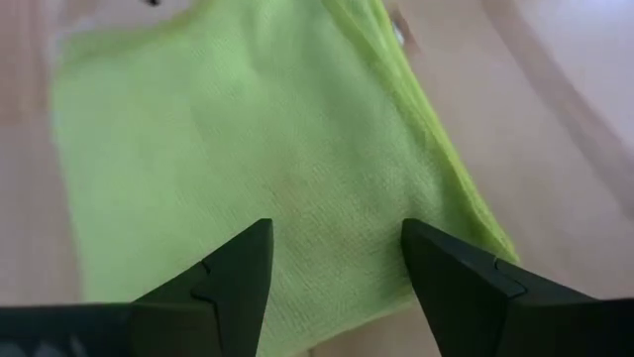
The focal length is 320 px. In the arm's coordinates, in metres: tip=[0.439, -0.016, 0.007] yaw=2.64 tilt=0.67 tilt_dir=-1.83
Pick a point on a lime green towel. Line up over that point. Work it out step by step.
Lime green towel: at (245, 113)
Where the gripper would land: (348, 234)
Error right in the picture ≈ -0.044 m
Error up in the picture ≈ 0.052 m
Picture right, in the arm's axes = (cos(yaw), sin(yaw)) = (cos(2.64), sin(2.64)) = (-0.877, 0.481)
Picture up, in the arm's axes = (-sin(yaw), cos(yaw)) = (-0.481, -0.877)
Move = error right × picture right + error up × picture up = -0.044 × (-0.877, 0.481) + 0.052 × (-0.481, -0.877) = (0.014, -0.067) m
Target = tip + move = (0.439, -0.016) + (0.014, -0.067) = (0.453, -0.083) m
Length of the move = √(0.014² + (-0.067)²) = 0.068 m
Lined up before the move (within 0.02 m)? 0.068 ≥ 0.02, so no
